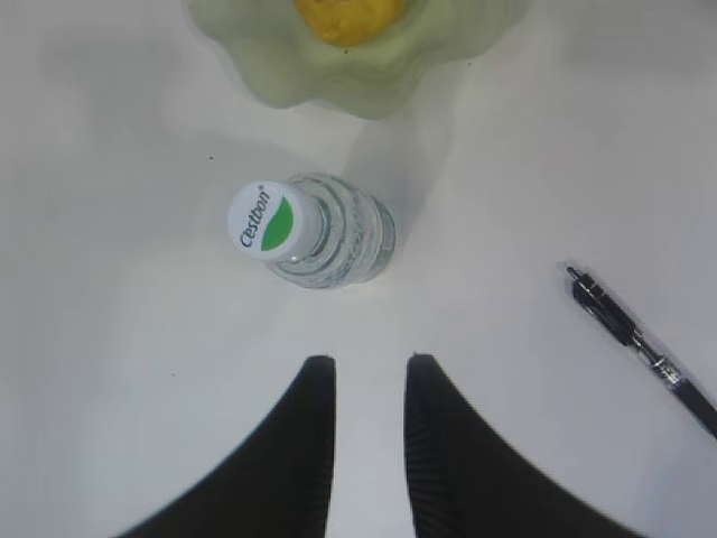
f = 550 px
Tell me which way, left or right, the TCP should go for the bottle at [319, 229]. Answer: left
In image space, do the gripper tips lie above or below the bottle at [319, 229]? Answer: below
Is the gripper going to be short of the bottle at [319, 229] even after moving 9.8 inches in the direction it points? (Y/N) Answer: N
